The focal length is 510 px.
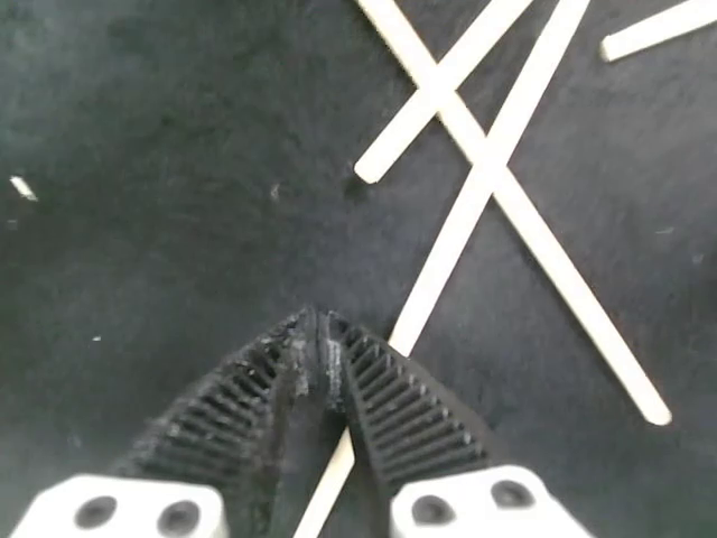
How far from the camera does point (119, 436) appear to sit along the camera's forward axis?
129 millimetres

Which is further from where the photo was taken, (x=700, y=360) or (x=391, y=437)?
(x=700, y=360)

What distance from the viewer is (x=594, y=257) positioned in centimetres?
12.0

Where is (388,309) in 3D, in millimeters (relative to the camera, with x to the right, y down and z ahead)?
(9, 11, 123)

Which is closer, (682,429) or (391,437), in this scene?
(391,437)

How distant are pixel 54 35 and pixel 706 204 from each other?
5.76 inches

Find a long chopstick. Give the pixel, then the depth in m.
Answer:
(482, 185), 0.114 m

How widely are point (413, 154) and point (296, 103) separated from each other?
1.08 inches

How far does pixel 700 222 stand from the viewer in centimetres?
11.9

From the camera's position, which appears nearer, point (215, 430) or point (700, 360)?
point (215, 430)

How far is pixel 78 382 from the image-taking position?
0.124 m

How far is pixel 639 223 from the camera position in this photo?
0.119m

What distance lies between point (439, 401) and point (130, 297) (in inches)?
2.89

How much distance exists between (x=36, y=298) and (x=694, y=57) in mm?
155

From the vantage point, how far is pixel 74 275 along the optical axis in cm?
11.6

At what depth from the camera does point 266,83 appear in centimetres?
10.6

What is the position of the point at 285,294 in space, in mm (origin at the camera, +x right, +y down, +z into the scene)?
(-16, 7, 121)

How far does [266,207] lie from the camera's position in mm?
113
